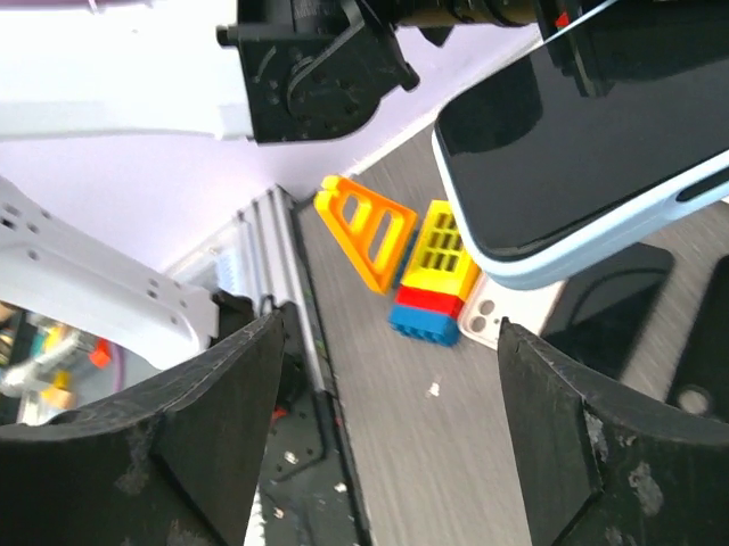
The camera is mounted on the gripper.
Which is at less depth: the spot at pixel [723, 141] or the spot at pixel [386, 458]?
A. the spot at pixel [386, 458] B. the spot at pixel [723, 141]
B.
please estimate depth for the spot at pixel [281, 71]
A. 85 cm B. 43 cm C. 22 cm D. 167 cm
C.
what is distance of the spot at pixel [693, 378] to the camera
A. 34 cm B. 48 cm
A.
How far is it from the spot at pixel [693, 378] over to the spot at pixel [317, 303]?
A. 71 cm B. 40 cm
B.
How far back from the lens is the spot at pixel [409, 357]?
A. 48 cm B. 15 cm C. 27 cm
A.
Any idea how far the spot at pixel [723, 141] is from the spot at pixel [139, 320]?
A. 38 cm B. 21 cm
A.
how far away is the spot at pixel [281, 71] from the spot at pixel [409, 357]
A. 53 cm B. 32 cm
B.
